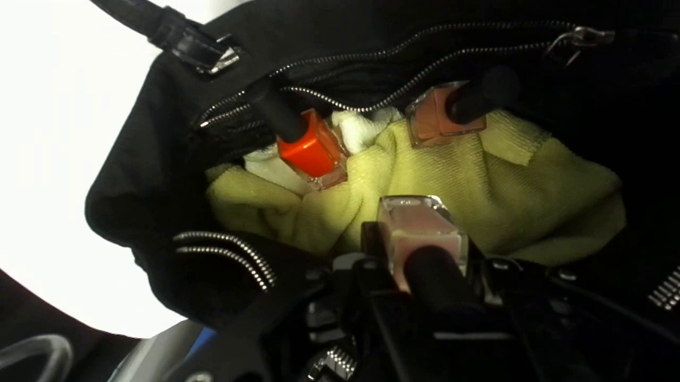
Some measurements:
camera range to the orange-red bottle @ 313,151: 22 cm
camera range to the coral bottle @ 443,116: 20 cm
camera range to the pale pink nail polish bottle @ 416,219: 15 cm
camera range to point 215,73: 19 cm
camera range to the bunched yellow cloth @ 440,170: 23 cm
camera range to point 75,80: 29 cm
